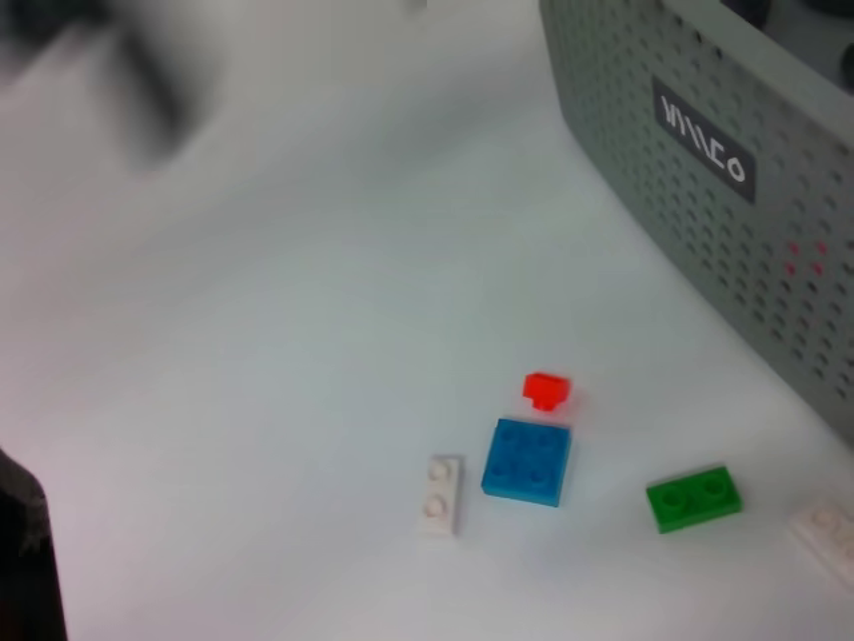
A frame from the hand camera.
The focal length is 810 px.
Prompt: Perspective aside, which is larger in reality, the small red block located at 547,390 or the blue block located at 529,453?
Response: the blue block

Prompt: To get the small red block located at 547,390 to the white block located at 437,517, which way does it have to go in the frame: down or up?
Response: down

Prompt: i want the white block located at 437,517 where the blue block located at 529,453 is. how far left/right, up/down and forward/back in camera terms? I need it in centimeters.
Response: right: 3.7 centimetres, up: 2.7 centimetres, back: 0.5 centimetres

